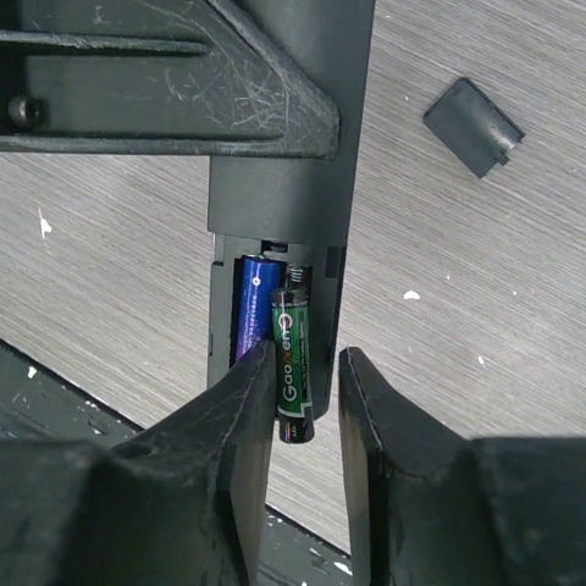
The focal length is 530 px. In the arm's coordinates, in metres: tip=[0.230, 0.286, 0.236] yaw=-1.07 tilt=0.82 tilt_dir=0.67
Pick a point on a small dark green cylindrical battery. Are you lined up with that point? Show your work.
Small dark green cylindrical battery: pixel (288, 298)
Spot straight below the gripper: (304, 354)
Gap right in the image: about -0.003 m
Gap up in the image: about 0.017 m
Image right, in the arm's axes = (cos(yaw), sin(yaw)) = (cos(-1.07), sin(-1.07)) = (0.480, -0.877)
Image up, in the arm's axes = (-sin(yaw), cos(yaw)) = (0.877, 0.480)
Move = gap right * image right + gap up * image up = -0.003 * (0.480, -0.877) + 0.017 * (0.877, 0.480) = (0.013, 0.011) m
New position = tip + move = (0.230, 0.286) + (0.013, 0.011) = (0.243, 0.297) m
Length of the move = sqrt(0.013^2 + 0.011^2) = 0.017 m
Lined up (within 0.02 m)? 0.017 < 0.02, so yes
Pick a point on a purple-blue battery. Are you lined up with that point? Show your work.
Purple-blue battery: pixel (260, 269)
Spot straight below the gripper: (304, 354)
Gap right in the image: about -0.010 m
Gap up in the image: about 0.025 m
Image right, in the arm's axes = (cos(yaw), sin(yaw)) = (cos(-1.07), sin(-1.07)) = (0.480, -0.877)
Image up, in the arm's axes = (-sin(yaw), cos(yaw)) = (0.877, 0.480)
Move = gap right * image right + gap up * image up = -0.010 * (0.480, -0.877) + 0.025 * (0.877, 0.480) = (0.017, 0.021) m
New position = tip + move = (0.230, 0.286) + (0.017, 0.021) = (0.247, 0.307) m
Length of the move = sqrt(0.017^2 + 0.021^2) = 0.027 m
Lined up (within 0.02 m)? 0.027 >= 0.02, so no
